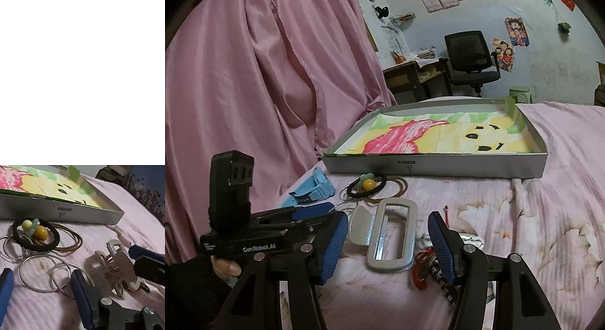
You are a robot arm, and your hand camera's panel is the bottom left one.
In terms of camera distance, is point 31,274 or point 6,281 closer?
point 6,281

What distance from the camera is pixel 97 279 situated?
5.86 inches

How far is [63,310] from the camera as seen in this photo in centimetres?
9.9

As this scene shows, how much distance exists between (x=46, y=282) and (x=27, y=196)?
0.303 ft

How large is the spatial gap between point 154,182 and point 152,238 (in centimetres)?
110.7

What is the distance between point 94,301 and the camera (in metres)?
0.083

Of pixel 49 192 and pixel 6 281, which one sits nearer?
pixel 6 281

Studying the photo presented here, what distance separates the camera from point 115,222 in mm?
325

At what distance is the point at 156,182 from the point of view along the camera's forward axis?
119.7 centimetres

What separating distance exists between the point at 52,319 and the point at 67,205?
0.475ft

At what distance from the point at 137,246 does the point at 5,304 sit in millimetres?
164

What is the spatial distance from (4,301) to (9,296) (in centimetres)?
1.0

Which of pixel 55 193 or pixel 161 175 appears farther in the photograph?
pixel 161 175

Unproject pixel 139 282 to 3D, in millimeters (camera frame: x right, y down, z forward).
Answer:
(64, 38, 155)

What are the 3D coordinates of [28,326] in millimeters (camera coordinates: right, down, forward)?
(-28, 47, 75)

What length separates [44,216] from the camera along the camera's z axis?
183 millimetres

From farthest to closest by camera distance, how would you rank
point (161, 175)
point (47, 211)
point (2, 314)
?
point (161, 175) > point (47, 211) > point (2, 314)

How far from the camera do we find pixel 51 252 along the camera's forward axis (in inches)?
5.63

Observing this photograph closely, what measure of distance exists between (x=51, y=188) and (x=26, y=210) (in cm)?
16.0

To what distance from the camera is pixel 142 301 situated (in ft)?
0.571

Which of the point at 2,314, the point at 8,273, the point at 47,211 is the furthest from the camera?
the point at 47,211

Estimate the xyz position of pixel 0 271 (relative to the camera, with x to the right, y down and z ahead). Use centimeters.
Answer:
(-5.9, 1.9, 9.8)

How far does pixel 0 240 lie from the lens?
0.123 meters
